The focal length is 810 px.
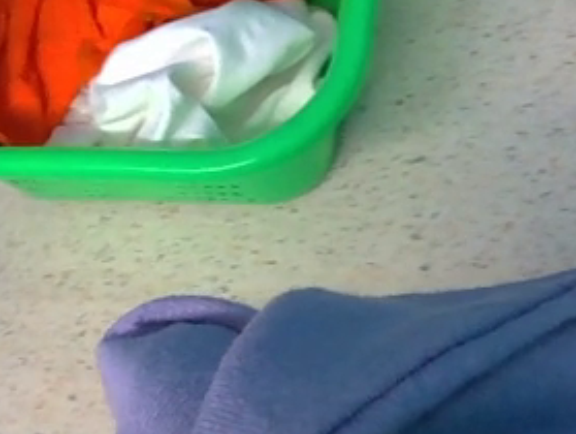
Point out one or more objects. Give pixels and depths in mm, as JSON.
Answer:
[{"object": "white t-shirt", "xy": [195, 79], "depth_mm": 388}]

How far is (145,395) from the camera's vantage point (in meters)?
0.093

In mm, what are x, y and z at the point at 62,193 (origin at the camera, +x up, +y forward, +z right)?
(14, 459, -130)

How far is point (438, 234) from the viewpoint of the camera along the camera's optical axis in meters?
0.402

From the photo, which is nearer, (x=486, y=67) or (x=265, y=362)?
(x=265, y=362)

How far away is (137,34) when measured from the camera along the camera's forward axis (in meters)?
0.435

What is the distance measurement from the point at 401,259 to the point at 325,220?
1.84 inches

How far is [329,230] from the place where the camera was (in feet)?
1.378

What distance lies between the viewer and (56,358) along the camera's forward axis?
43.0 cm

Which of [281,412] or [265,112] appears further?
[265,112]

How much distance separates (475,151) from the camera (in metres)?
0.417

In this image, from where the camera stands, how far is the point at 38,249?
0.469 meters

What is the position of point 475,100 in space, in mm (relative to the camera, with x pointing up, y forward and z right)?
(61, 432, 97)

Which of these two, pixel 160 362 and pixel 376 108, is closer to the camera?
pixel 160 362

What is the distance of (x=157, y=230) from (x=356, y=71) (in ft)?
0.550

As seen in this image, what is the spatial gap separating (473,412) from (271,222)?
0.336 meters

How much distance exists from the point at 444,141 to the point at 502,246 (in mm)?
67

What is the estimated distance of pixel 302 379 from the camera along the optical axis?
0.269 feet
